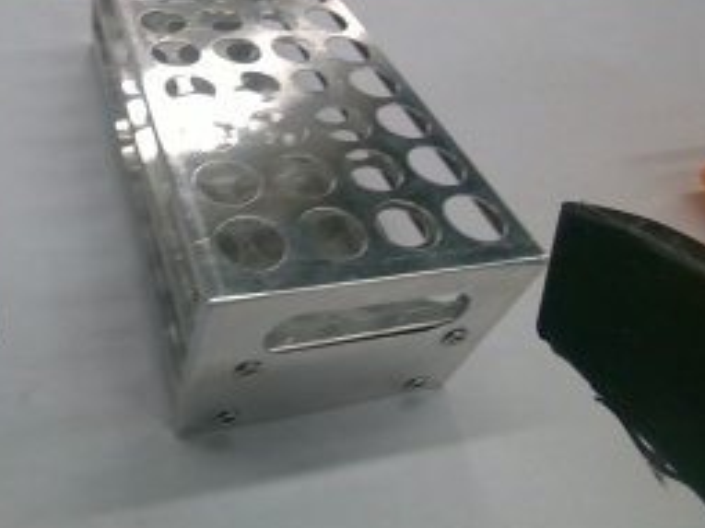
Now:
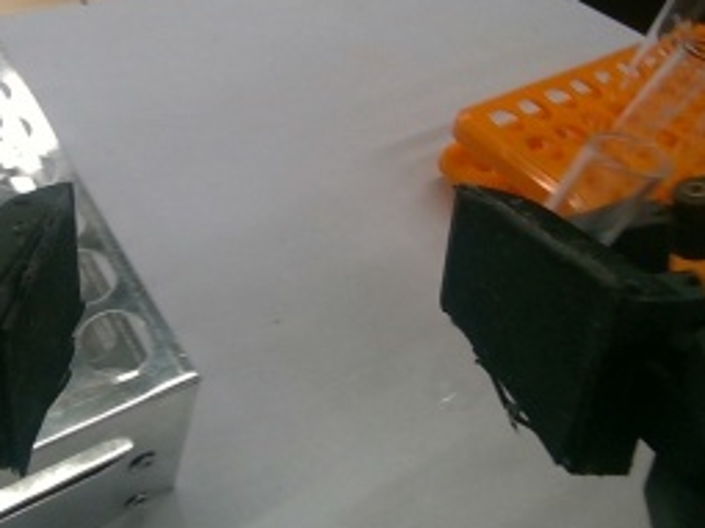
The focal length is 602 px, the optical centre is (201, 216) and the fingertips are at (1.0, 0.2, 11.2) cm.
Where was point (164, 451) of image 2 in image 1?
[474, 334]
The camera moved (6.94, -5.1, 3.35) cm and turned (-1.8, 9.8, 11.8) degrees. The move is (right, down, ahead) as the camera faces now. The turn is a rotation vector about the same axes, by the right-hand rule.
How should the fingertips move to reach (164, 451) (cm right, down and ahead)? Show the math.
Same point in image 1: (474, 334)
Lens distortion: small
Corrected for the turn = (474, 334) rotated by (1.8, -9.8, -11.8) degrees = (372, 264)
Disparity in x = 372 − 164 = 208 px
Pixels from centre = 372 − 201 = 171 px
Depth = (focal length × move right − pixels from centre × move ahead) ÷ disparity = (602 × 6.94 − 171 × 3.35) ÷ 208 = (4177.88 − 572.85) ÷ 208 = 3605.03 ÷ 208 = 17.3 cm
Right of the camera = (x − centre x) × depth ÷ focal length = (164 − 201) × 17.3 ÷ 602 = -1.1 cm
Down from the camera = (y − centre y) × depth ÷ focal length = (451 − 216) × 17.3 ÷ 602 = 6.8 cm
From the fingertips = (right, down, depth) − fingertips = (-1.1, 6.8, 17.3) − (1.0, 0.2, 11.2) = (-2.1, 6.6, 6.1) cm
If I closed now, would that point be between the fingertips? no
